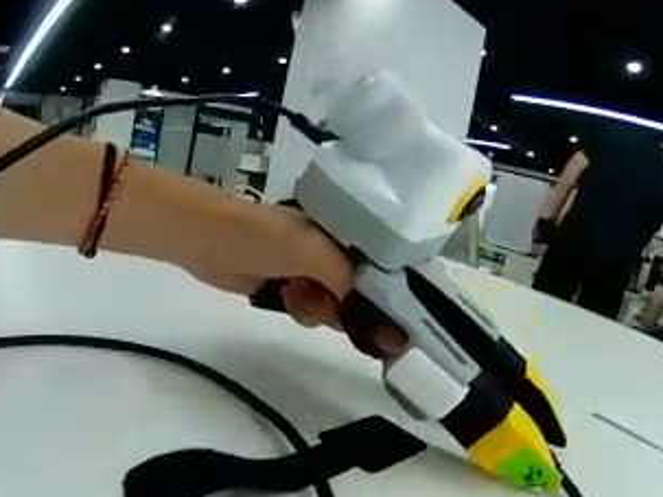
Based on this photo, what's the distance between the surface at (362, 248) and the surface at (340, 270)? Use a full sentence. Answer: distance from the surface at (362, 248) to the surface at (340, 270) is roughly 16 mm
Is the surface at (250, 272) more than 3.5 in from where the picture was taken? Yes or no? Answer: yes
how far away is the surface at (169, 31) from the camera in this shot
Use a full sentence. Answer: From the lens, the surface at (169, 31) is about 4663 mm away.
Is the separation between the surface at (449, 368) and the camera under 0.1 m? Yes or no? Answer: no
